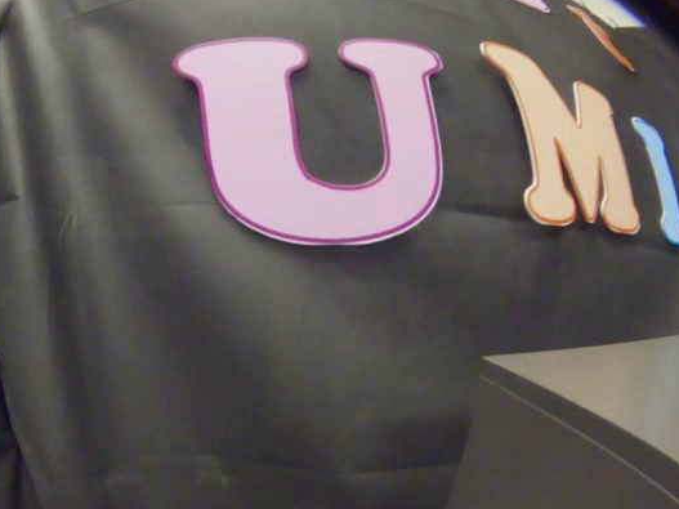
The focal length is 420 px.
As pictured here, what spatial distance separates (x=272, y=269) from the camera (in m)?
0.424

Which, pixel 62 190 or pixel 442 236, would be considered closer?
pixel 62 190

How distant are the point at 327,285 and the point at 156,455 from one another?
0.924ft

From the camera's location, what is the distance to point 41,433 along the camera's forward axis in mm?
324

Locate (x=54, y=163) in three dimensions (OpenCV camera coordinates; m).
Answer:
(-0.274, -0.126, 0.357)

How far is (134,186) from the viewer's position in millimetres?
390

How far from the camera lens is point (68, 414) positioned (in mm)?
341

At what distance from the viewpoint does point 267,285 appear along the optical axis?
0.421 metres

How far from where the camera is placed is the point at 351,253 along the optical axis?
1.449ft

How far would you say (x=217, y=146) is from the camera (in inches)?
16.43

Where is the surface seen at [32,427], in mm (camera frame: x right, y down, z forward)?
(-317, 203, 321)

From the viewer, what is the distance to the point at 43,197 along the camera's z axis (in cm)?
35.1

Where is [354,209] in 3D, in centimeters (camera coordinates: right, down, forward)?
(1.8, -5.4, 44.3)

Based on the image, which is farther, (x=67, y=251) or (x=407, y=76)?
(x=407, y=76)

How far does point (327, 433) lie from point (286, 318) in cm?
15.0

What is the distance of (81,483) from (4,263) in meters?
0.302

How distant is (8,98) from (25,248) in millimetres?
209

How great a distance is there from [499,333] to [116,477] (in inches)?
19.14

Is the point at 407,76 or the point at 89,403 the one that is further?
the point at 407,76

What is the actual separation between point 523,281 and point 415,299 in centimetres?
15.3

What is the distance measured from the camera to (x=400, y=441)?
1.428 ft
